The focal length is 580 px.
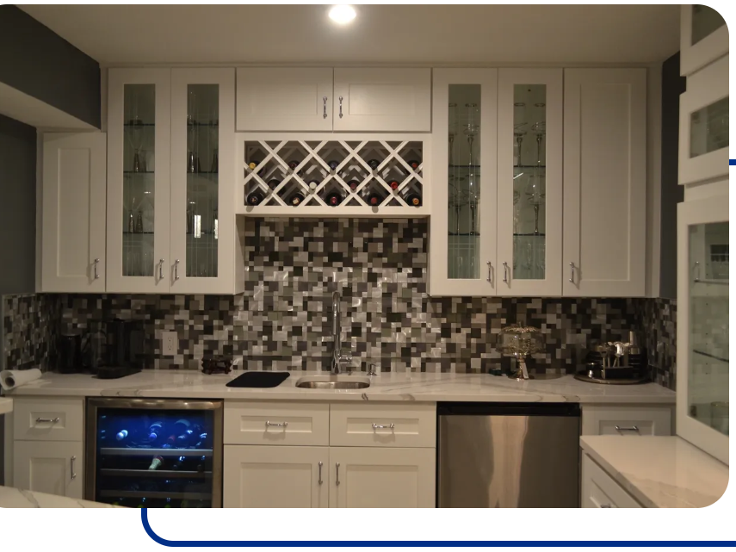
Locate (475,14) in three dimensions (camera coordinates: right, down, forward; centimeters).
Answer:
(42, -101, 226)

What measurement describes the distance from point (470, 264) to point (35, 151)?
2196 millimetres

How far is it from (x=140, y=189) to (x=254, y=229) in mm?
586

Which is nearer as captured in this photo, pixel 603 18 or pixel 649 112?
pixel 603 18

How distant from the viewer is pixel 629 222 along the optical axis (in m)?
2.74

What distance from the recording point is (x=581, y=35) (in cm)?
245

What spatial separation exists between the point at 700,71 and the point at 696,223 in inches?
16.9

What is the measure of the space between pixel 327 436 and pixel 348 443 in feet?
0.31

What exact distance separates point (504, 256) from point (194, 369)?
1708 mm

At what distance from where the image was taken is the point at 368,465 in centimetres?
256

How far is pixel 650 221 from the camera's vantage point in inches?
108

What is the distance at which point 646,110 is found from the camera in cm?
275

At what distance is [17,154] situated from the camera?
2.76m

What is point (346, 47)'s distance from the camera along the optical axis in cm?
260

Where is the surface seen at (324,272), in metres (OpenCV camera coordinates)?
(-0.23, -0.02, 3.11)

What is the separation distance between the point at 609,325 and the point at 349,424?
1.47m

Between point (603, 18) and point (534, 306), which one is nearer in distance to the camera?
point (603, 18)

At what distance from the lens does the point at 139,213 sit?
9.38 ft

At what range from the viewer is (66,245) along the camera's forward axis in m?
2.88

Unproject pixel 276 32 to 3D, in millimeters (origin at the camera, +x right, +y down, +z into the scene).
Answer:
(-382, -1021, 2450)

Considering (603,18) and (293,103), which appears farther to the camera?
(293,103)
